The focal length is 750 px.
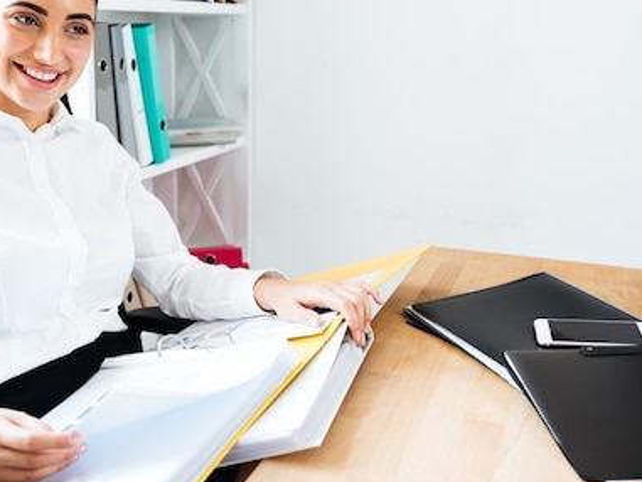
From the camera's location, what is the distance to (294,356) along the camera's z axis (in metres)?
0.78

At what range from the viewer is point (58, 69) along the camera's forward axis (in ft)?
2.98

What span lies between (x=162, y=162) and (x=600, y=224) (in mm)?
1118

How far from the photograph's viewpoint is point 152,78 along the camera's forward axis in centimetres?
168

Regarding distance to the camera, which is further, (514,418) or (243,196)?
(243,196)

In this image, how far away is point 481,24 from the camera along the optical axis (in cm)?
196

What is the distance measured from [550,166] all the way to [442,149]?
28 cm

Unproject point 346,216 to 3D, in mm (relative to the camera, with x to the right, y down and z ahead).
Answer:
(72, -73, 2224)

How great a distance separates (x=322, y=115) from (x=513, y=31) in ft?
1.84

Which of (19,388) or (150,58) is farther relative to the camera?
(150,58)

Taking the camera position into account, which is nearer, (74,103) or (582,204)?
(74,103)

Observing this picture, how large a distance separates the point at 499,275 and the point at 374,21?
1112mm

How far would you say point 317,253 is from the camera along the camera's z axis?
2.29 metres

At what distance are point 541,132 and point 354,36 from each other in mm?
559

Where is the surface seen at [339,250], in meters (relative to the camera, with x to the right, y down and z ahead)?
(0.05, 0.03, 2.25)

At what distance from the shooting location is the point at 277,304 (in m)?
0.97

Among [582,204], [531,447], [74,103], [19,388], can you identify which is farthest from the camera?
[582,204]

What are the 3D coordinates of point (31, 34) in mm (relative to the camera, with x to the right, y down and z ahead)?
(-356, -254, 879)

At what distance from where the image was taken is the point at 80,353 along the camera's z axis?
924mm

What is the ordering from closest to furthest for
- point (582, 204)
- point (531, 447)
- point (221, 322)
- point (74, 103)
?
point (531, 447), point (221, 322), point (74, 103), point (582, 204)

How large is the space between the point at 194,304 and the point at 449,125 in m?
1.20

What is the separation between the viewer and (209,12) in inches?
75.1

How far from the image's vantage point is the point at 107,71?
5.20 feet
